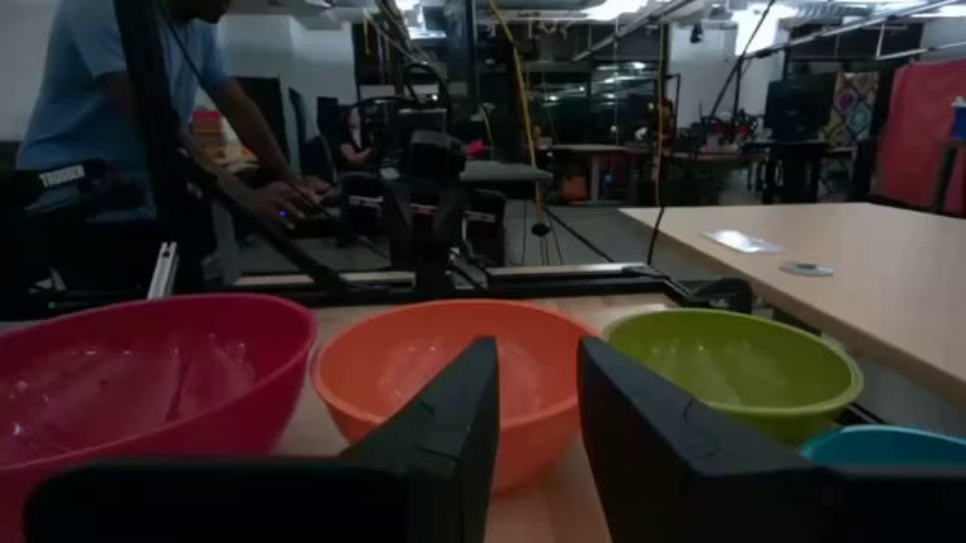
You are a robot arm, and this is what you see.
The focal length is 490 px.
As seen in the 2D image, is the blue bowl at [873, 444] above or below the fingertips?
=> below
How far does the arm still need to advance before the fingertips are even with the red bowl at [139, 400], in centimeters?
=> 23.7 cm
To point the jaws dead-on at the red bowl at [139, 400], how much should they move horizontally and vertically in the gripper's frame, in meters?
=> left 0.292 m and down 0.180 m
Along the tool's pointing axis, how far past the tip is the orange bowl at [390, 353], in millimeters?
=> 296 mm
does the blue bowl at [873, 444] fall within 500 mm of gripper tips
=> yes
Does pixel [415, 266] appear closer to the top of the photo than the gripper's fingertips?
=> yes
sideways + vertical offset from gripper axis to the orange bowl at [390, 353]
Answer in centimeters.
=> left 9.7 cm and down 16.9 cm
